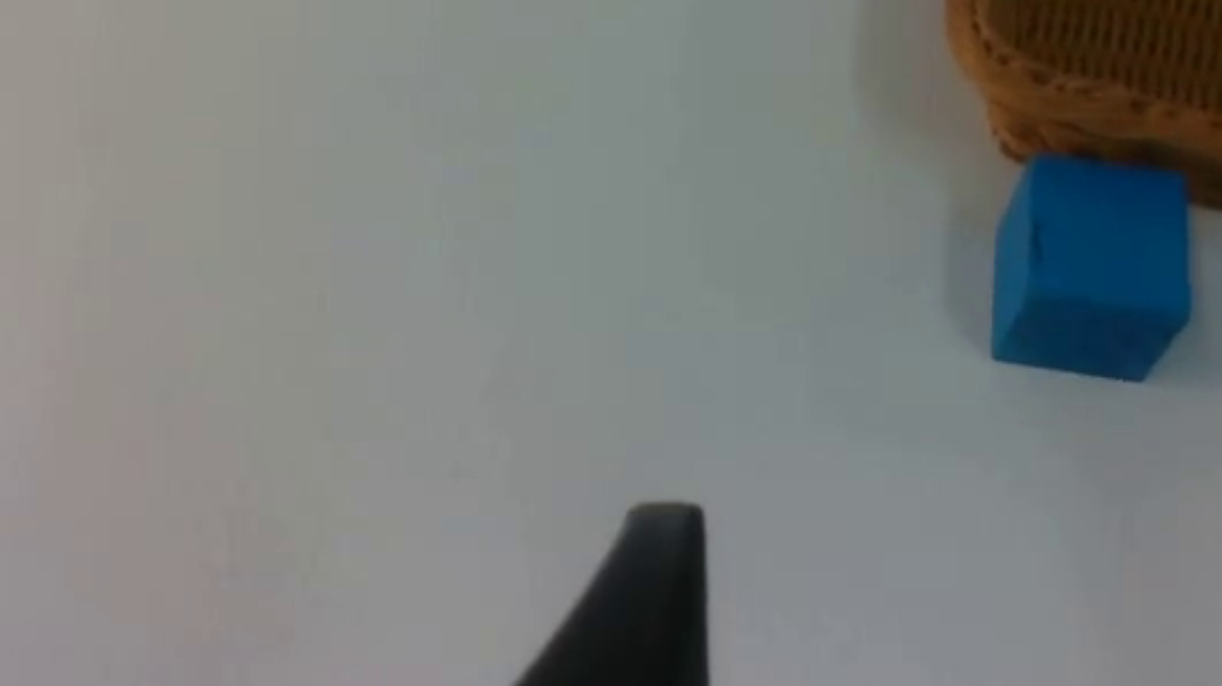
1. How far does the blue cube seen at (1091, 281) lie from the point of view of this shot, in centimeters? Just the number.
41.8
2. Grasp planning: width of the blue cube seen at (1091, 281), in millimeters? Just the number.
64
